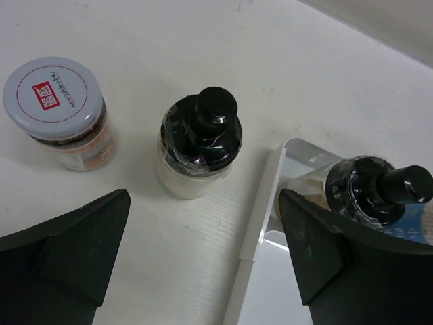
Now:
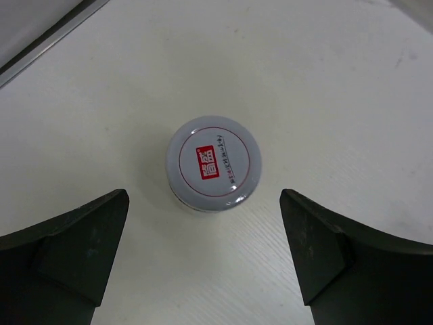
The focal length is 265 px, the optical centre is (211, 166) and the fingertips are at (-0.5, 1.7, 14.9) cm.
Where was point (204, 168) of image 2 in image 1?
[44, 101]
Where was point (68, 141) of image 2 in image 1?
out of view
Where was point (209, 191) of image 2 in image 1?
[53, 118]
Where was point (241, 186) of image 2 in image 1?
[82, 108]
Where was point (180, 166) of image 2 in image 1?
[19, 103]
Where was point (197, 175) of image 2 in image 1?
[38, 108]
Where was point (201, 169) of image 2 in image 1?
[41, 102]
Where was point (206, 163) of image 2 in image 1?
[45, 96]
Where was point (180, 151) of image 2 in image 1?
[17, 91]
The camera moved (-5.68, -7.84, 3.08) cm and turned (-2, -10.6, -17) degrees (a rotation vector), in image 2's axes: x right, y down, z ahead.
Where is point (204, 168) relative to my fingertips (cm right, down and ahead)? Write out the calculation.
In image 1: (44, 101)
Lens distortion: small
With the camera's turn undone = (44, 101) rotated by (2, 10.6, 17) degrees = (129, 61)
Disparity in y = 61 - 168 = -107 px
Pixels from centre = 61 - 166 = -105 px
Depth = (focal length × move down - pixels from centre × move ahead) / disparity = (265 × (-7.84) - (-105) × 3.08) / (-107) = (-2077.6 - (-323.4)) / (-107) = -1754.2 / (-107) = 16.4 cm
Right of the camera = (x - centre x) × depth / focal length = (204 - 211) × 16.4 / 265 = -0.4 cm
Down from the camera = (y - centre y) × depth / focal length = (168 - 166) × 16.4 / 265 = 0.1 cm
Offset = (right, down, depth) - fingertips = (-0.4, 0.1, 16.4) - (-0.5, 1.7, 14.9) = (0.1, -1.6, 1.5) cm
Between the fingers? no
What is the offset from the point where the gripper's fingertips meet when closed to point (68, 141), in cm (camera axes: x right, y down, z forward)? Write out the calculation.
In image 1: out of view, so can't triangulate
Depth by eye ≈ 25.0 cm
Right of the camera = (x - centre x) × depth / focal length = (68 - 211) × 25.0 / 265 = -13.5 cm
Down from the camera = (y - centre y) × depth / focal length = (141 - 166) × 25.0 / 265 = -2.4 cm
Offset = (right, down, depth) - fingertips = (-13.5, -2.4, 25.0) - (-0.5, 1.7, 14.9) = (-13.0, -4.1, 10.1) cm
Between the fingers? no
